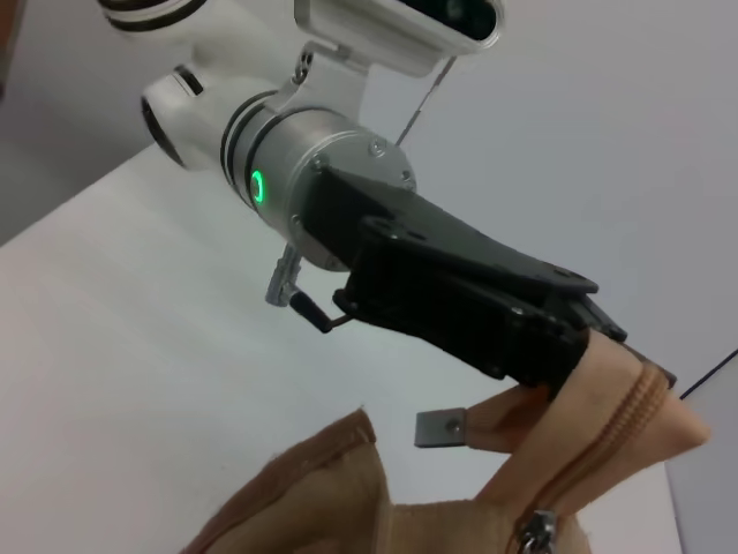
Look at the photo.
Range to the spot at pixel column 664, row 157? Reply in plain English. The depth is 61.1 centimeters.
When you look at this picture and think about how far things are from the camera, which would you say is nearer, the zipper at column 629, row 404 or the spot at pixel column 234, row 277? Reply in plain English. The zipper at column 629, row 404 is nearer the lens.
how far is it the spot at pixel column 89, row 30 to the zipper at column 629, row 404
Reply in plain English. Estimated: 69.1 centimeters.
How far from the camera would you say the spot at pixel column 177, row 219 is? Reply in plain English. 57.5 centimeters or so.
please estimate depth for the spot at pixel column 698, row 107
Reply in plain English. 58.5 centimeters.
